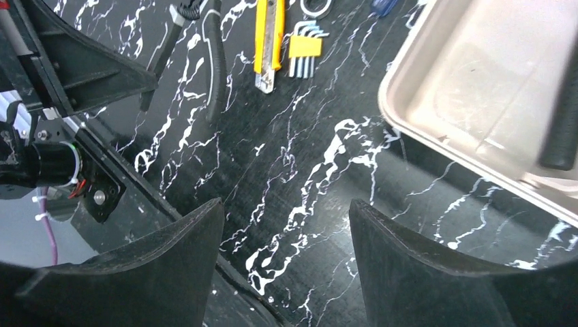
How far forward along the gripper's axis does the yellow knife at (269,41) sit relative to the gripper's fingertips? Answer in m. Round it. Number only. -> 0.22
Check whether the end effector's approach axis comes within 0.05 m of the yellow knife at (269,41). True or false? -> True.
